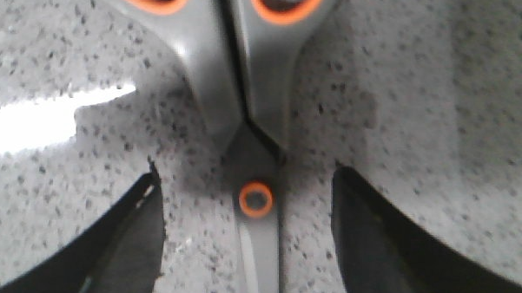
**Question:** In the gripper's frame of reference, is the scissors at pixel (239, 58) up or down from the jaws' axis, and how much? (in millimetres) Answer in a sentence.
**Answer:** You'd move 35 millimetres up.

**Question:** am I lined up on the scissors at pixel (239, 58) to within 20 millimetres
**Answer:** no

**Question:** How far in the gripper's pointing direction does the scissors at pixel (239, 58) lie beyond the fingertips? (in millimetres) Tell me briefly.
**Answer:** 19 millimetres from the fingertips.

